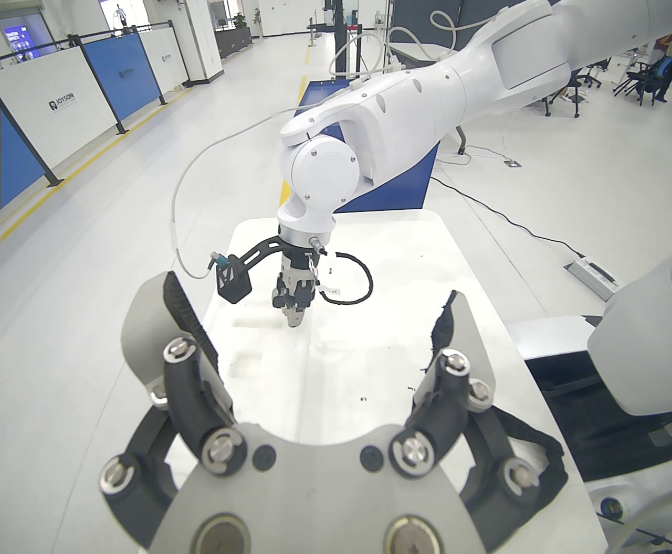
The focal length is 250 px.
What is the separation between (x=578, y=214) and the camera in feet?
5.57

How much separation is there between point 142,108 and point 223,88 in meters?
1.44

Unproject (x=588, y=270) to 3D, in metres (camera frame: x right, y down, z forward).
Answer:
(1.440, -0.064, 1.258)

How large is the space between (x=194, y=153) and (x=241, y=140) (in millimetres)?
523

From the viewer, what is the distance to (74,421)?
0.97m

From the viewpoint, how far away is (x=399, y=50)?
7.048 feet

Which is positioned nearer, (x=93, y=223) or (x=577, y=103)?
(x=93, y=223)

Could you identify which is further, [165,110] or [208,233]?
[165,110]

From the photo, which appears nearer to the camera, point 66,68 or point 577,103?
point 66,68

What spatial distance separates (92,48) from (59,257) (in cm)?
312.1

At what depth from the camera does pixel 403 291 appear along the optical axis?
0.55 metres

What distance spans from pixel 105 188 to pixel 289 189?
180.2 cm

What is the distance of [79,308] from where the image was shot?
1348mm

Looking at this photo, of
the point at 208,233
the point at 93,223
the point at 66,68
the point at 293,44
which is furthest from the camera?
the point at 293,44

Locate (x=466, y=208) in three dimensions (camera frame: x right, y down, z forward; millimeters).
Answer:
(1064, -540, 1808)

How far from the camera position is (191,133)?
3044 millimetres

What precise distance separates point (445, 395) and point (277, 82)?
18.544 feet

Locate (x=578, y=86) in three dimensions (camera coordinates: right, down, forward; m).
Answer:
(3.400, -2.587, 2.906)

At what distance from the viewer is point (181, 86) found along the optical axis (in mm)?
4778

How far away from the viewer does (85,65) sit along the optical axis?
266.3 centimetres

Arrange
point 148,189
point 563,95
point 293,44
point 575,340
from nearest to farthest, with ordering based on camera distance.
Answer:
point 575,340 < point 148,189 < point 563,95 < point 293,44

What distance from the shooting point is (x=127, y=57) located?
3299 millimetres

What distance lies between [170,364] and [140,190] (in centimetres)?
275.8
